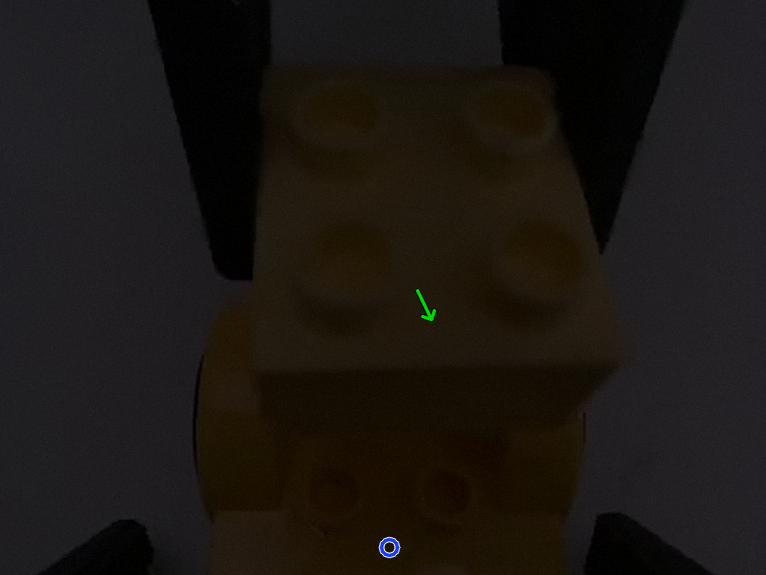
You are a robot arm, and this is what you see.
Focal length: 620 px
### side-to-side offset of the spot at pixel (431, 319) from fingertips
right: 0.5 cm

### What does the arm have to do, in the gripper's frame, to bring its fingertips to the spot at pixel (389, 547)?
right: 0.2 cm / up: 0.9 cm / back: 0.8 cm

